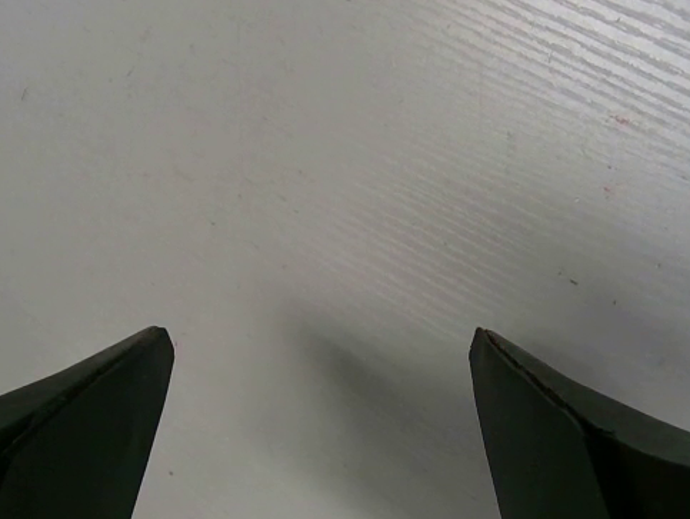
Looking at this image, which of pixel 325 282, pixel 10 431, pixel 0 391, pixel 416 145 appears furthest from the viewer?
pixel 0 391

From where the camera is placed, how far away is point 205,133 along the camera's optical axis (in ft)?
0.770

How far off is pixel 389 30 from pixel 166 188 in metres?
0.117

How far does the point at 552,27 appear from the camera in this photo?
17.6 centimetres

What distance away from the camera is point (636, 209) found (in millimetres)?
174

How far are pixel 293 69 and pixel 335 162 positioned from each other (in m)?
0.039

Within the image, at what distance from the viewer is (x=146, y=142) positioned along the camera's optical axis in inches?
9.78

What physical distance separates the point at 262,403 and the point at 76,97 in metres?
0.165

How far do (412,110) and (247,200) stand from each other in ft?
0.253

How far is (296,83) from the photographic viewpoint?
0.214 metres

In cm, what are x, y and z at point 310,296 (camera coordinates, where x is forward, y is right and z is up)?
(22.6, -1.4, -1.5)

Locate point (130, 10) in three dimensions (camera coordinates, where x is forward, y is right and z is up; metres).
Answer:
(0.241, -0.091, 0.106)

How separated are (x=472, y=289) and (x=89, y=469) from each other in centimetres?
13.8

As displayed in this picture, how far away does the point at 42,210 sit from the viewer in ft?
0.927

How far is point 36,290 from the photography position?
295 millimetres

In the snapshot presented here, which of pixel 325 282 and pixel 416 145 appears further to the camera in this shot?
pixel 325 282

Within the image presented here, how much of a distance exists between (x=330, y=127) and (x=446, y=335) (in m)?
0.088

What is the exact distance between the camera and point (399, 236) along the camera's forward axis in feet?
0.679

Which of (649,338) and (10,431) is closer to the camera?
(10,431)

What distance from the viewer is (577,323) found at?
186mm

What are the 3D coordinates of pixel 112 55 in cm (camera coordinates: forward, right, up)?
(24.9, -10.3, 9.0)

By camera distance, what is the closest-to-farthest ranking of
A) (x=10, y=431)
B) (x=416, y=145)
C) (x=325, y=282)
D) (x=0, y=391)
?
(x=10, y=431), (x=416, y=145), (x=325, y=282), (x=0, y=391)

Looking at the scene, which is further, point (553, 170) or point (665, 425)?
point (553, 170)
